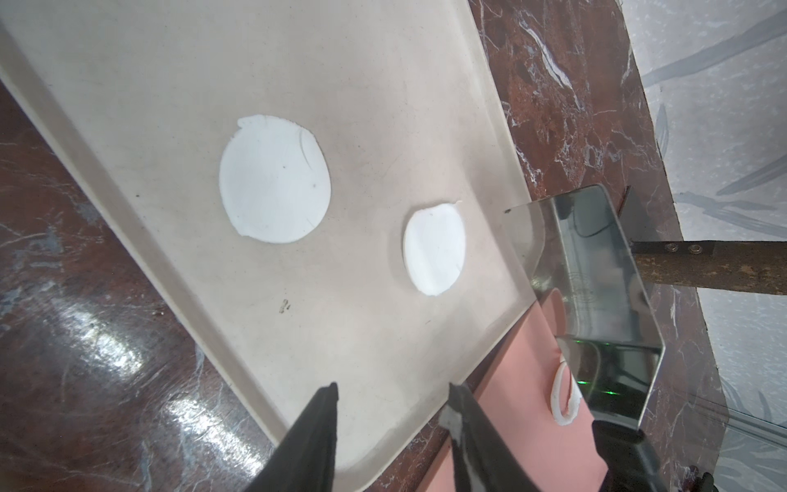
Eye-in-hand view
Which way must you shift to be aligned with the smaller wrapper at (435, 249): left or right? -> Right.
What's the depth to the larger wrapper at (275, 179) (cm)? -> 16.0 centimetres.
Estimate the left/right move needed to align the gripper with the metal spatula. I need it in cm. -> Right by 12.7 centimetres.
what's the forward distance to the smaller wrapper at (435, 249) from the fingertips along the approach axis
I need it in cm. -> 13.3 centimetres.
In the robot's wrist image, does the tool tip move up or down to aim at the larger wrapper at (275, 179)? -> Up.
tcp to the metal spatula along the approach axis, how far
I need it in cm. -> 8.0 centimetres.
Can you see if the larger wrapper at (275, 179) is left of the fingertips? True or false? -> True.
